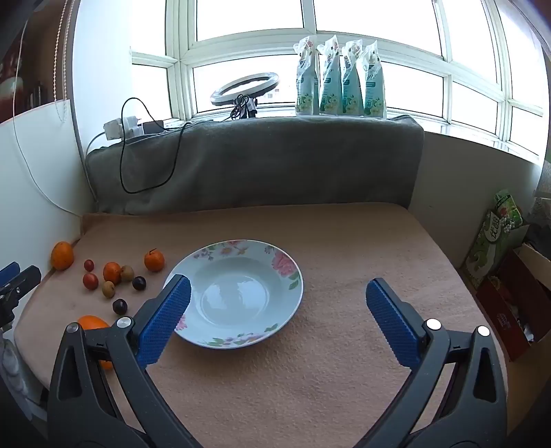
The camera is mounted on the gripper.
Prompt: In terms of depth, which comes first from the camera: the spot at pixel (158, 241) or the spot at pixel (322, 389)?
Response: spot at pixel (322, 389)

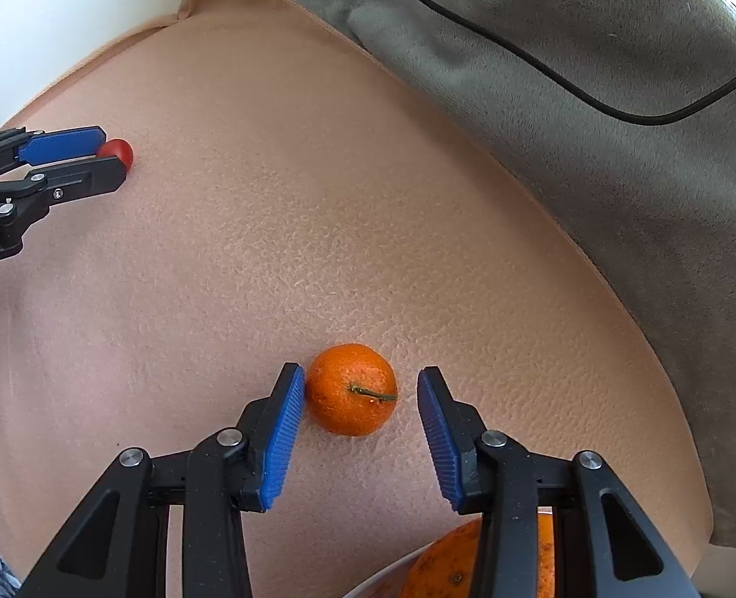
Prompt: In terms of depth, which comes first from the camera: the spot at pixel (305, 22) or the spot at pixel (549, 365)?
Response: spot at pixel (549, 365)

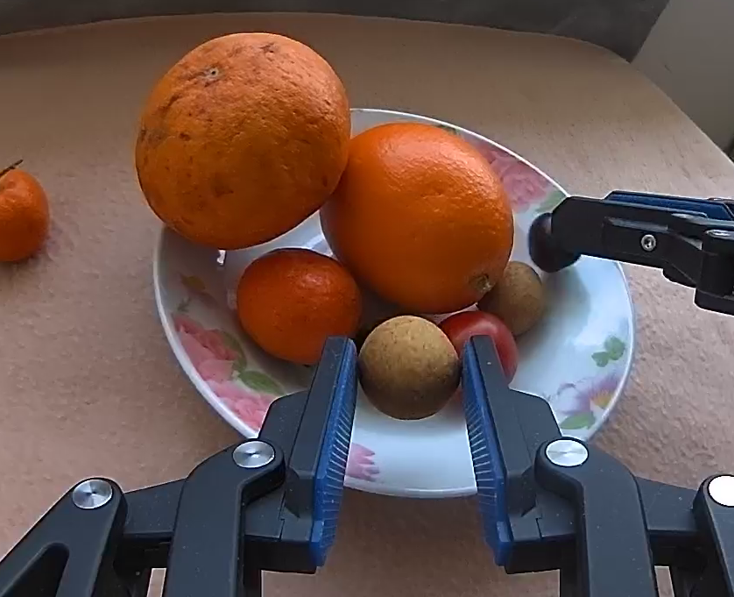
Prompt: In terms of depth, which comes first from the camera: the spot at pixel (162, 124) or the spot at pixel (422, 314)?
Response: spot at pixel (162, 124)

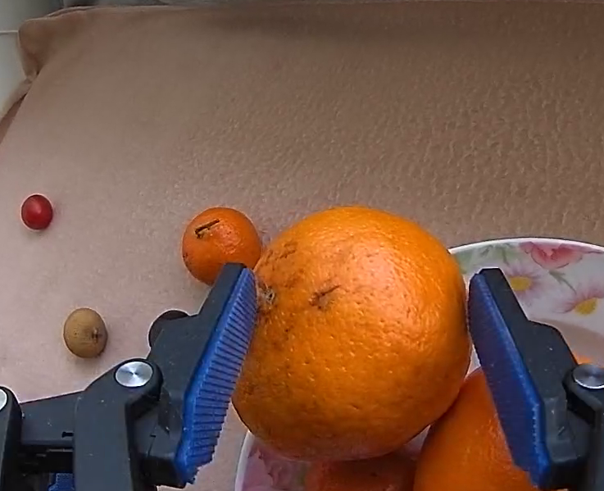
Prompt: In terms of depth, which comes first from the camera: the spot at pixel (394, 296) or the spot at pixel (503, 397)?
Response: spot at pixel (503, 397)

